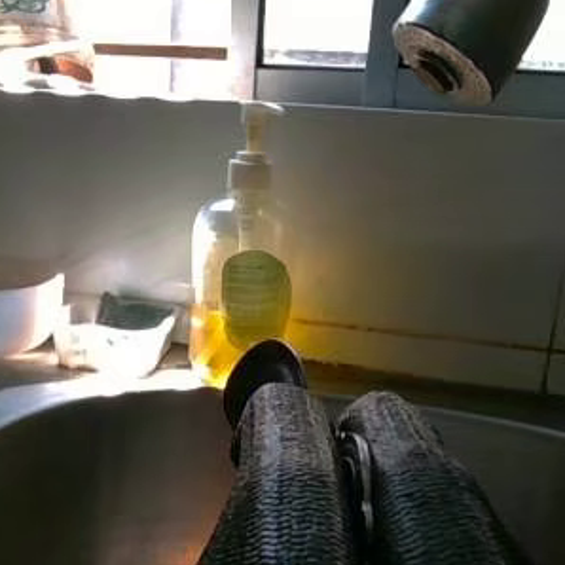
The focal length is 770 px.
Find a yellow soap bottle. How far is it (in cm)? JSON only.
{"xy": [237, 270], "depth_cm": 51.7}
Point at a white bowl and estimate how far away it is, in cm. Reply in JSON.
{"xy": [6, 311], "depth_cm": 54.3}
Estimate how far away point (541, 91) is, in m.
0.572
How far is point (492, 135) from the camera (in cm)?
53.2
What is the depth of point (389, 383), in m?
0.570
